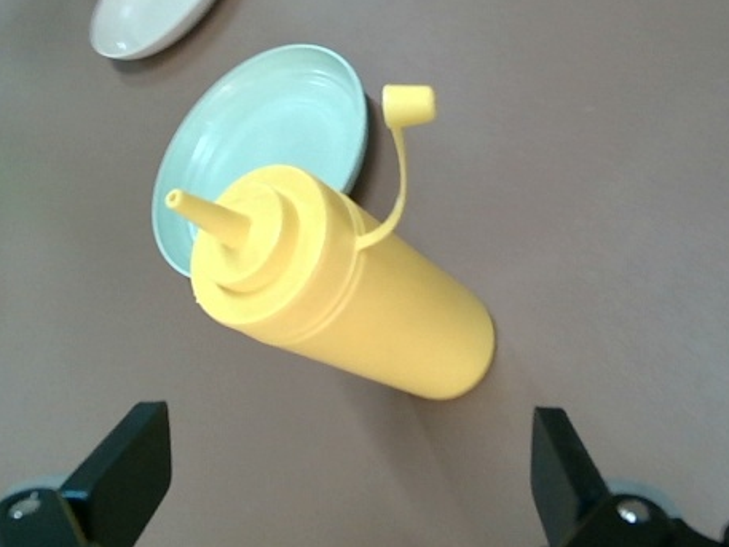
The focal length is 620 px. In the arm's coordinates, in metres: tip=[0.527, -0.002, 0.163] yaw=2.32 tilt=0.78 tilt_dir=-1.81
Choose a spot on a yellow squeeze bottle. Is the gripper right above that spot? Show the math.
Yellow squeeze bottle: pixel (295, 267)
Going straight down, the gripper lands at: (544, 471)
Gap right in the image ≈ -0.027 m
Gap up in the image ≈ 0.052 m
Image right, in the arm's axes = (cos(yaw), sin(yaw)) = (cos(2.32), sin(2.32)) = (-0.681, 0.732)
Image up, in the arm's axes = (-sin(yaw), cos(yaw)) = (-0.732, -0.681)
Move = gap right · image right + gap up · image up = -0.027 · (-0.681, 0.732) + 0.052 · (-0.732, -0.681) = (-0.020, -0.055) m
Target = tip + move = (0.527, -0.002) + (-0.020, -0.055) = (0.507, -0.057) m
Distance to move = √((-0.020)² + (-0.055)²) = 0.059 m
Lined up (within 0.02 m)? 0.059 ≥ 0.02, so no
